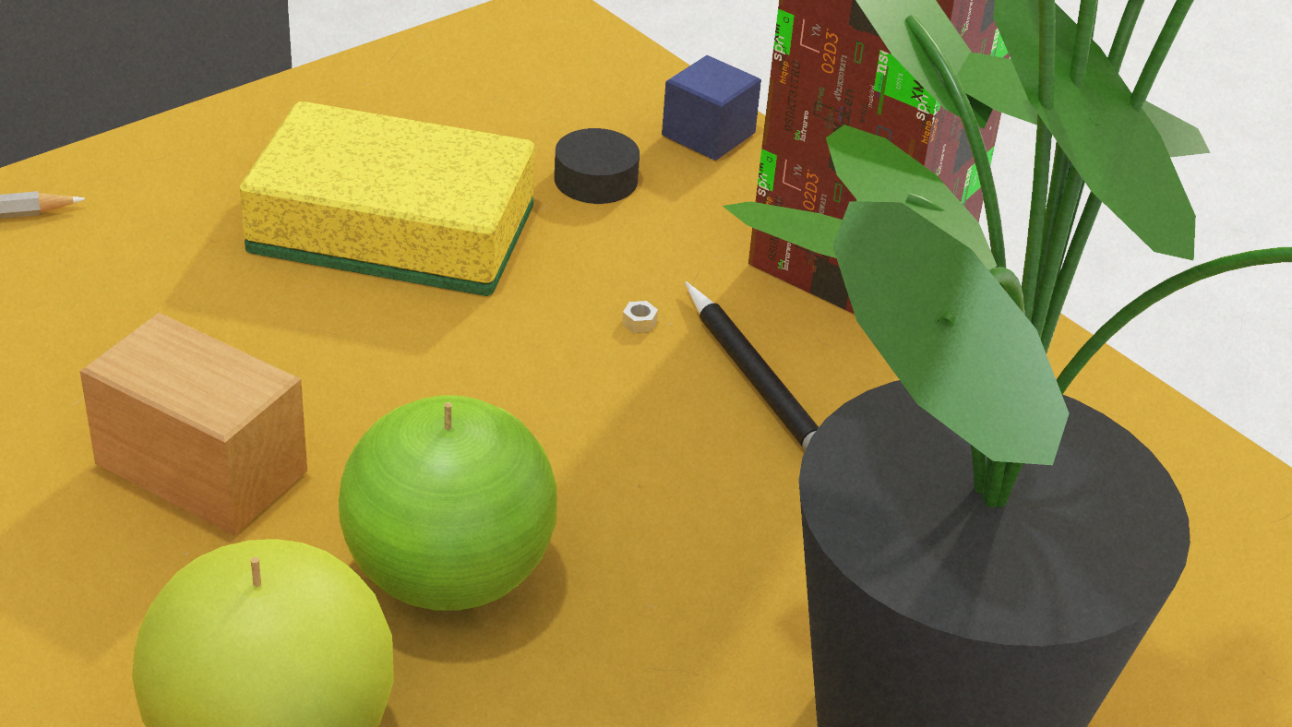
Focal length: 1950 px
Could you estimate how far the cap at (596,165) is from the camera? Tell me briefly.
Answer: Approximately 0.877 metres.
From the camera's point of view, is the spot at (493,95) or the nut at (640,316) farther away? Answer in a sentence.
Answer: The spot at (493,95) is the more distant one.
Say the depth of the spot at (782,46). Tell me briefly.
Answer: Estimated at 0.779 metres.
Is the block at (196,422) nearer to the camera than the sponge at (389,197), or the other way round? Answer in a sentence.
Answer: It's the block.
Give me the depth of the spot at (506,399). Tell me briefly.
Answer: About 0.774 metres.
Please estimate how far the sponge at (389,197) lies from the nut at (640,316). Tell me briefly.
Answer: Straight line: 0.116 metres.
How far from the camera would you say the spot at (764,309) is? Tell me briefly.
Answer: 0.829 metres, roughly.
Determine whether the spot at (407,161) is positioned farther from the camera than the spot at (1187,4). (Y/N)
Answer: Y
